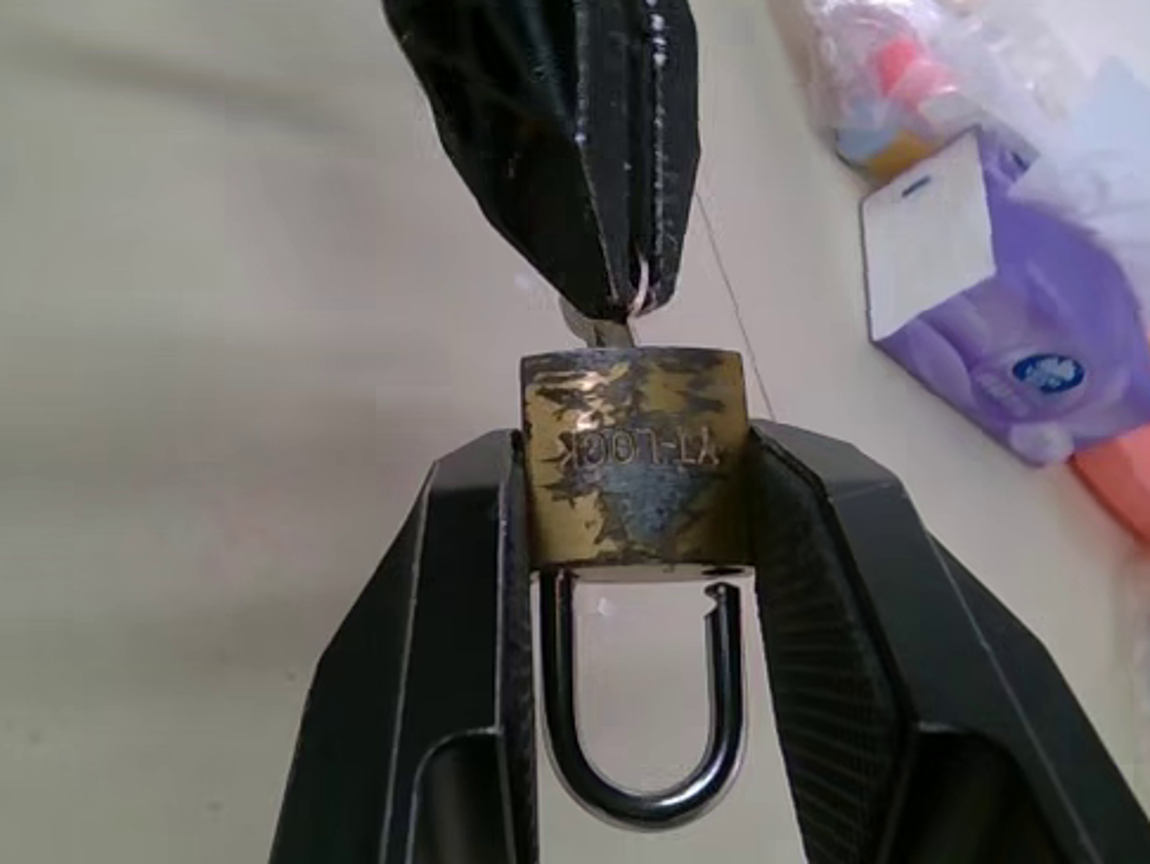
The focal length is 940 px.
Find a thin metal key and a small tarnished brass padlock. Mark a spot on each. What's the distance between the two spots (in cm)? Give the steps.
Thin metal key: pixel (585, 325), depth ≈ 10.4 cm
Small tarnished brass padlock: pixel (640, 460), depth ≈ 9.3 cm
Offset across the image ≈ 1.5 cm
Depth offset = 10.4 - 9.3 = 1.1 cm
Straight-line distance = sqrt(offset across the image^2 + depth offset^2) = sqrt(1.5^2 + 1.1^2) = 1.9 cm
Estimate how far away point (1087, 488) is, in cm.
45.2
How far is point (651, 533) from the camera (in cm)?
9.1
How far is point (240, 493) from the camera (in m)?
0.190
